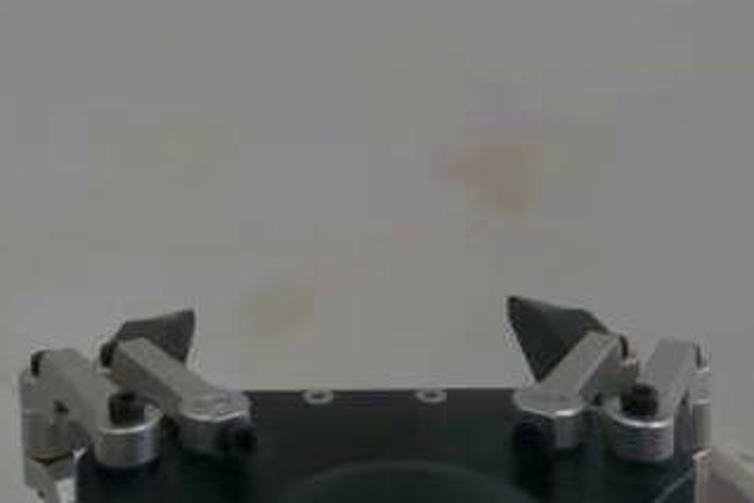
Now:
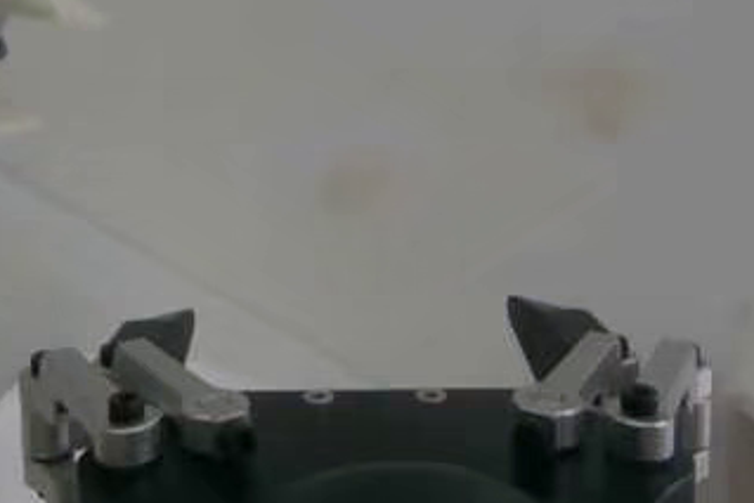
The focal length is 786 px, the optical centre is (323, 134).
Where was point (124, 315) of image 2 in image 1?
hidden
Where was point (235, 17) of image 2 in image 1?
[132, 163]
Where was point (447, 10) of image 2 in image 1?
[337, 118]
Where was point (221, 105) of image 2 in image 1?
[134, 250]
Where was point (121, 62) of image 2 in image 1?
[30, 226]
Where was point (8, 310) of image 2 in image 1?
out of view
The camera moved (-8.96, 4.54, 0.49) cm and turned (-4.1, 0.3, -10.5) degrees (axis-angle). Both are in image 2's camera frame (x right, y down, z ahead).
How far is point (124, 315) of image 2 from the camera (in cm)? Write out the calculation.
In image 1: hidden, so can't triangulate
Depth by eye ≈ 54.7 cm
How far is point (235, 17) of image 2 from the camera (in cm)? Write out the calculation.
In image 1: (132, 163)
Lens distortion: small
With the camera's turn undone = (132, 163) rotated by (4.1, -0.3, 10.5) degrees = (130, 71)
Shift in x = 130 - 235 = -105 px
Pixels from centre = 130 - 323 = -193 px
Depth = (focal length * move right - pixels from centre * move ahead) / shift = (786 * (-8.96) - (-193) * 0.49) / (-105) = (-7042.56 - (-94.57)) / (-105) = -6947.99 / (-105) = 66.2 cm
